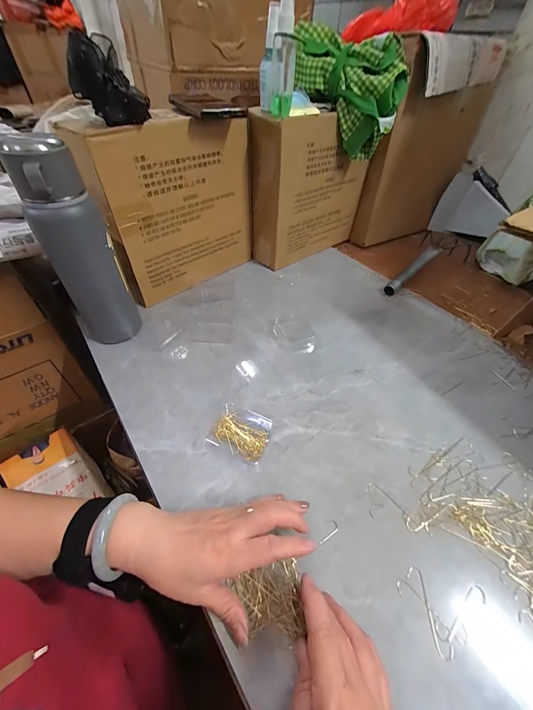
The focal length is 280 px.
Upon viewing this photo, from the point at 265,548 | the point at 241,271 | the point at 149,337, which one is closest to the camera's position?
the point at 265,548

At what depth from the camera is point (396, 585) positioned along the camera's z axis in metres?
0.269

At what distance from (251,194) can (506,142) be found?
2.234 feet

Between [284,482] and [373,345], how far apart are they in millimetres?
288

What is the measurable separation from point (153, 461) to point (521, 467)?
1.505ft

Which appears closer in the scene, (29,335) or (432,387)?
(432,387)

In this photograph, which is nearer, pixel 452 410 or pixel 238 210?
pixel 452 410

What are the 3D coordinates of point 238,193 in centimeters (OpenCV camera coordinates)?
(-5.5, -32.0, 55.6)

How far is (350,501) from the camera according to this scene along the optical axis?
32.0cm

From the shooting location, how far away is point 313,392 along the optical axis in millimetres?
422

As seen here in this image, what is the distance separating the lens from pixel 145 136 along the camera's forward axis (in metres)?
0.395

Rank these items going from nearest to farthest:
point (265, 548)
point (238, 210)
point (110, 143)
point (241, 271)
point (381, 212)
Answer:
point (265, 548)
point (110, 143)
point (238, 210)
point (241, 271)
point (381, 212)

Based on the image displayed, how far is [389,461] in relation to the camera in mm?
353

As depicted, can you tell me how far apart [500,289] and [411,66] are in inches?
19.45

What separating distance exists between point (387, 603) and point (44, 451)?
70.4 cm

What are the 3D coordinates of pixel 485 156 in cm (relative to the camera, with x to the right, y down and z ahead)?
(58.4, -53.0, 75.2)

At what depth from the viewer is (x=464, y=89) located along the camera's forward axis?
603 millimetres

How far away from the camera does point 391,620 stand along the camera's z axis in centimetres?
25.2

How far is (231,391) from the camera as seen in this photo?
16.40 inches

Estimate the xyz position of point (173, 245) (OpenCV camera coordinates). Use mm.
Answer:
(-172, -202, 518)

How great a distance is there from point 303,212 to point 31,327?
1.899ft

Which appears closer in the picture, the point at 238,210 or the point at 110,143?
the point at 110,143

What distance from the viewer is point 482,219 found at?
2.578 feet
